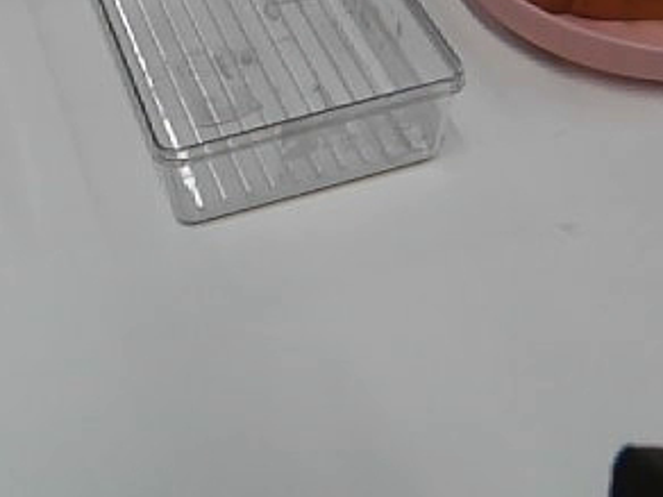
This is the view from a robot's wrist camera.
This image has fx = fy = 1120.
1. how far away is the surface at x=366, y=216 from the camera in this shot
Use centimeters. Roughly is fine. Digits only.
48
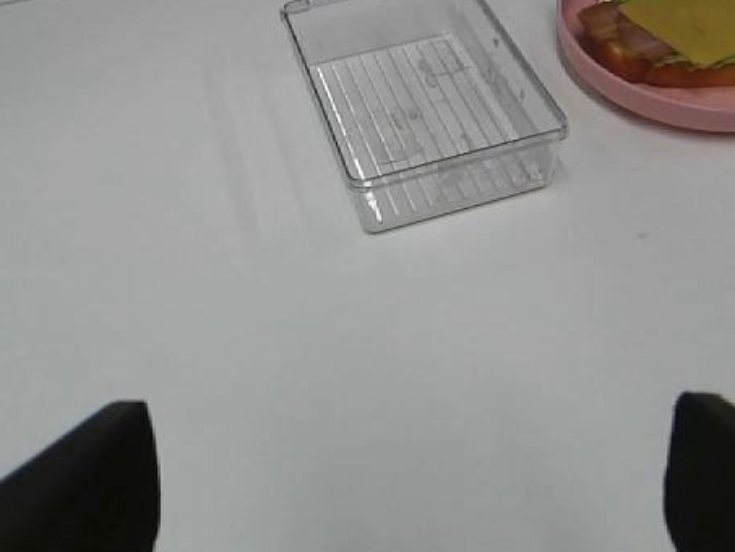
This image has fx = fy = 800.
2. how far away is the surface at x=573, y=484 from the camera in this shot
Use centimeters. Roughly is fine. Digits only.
37
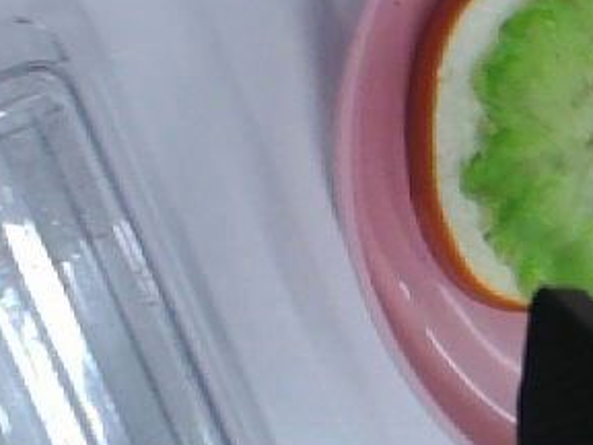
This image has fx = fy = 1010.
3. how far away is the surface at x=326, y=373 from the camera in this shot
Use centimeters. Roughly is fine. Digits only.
31
